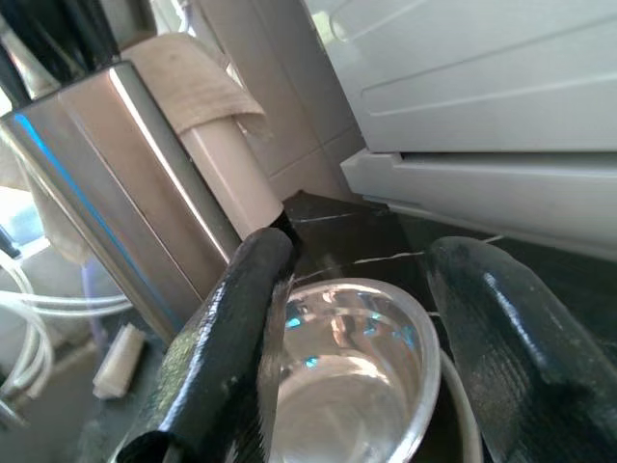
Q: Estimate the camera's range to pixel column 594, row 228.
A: 25.0 cm
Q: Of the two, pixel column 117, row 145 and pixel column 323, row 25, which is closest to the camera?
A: pixel column 117, row 145
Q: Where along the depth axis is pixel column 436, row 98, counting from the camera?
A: 31.9 cm
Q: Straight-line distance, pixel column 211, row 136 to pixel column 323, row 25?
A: 16.3 cm
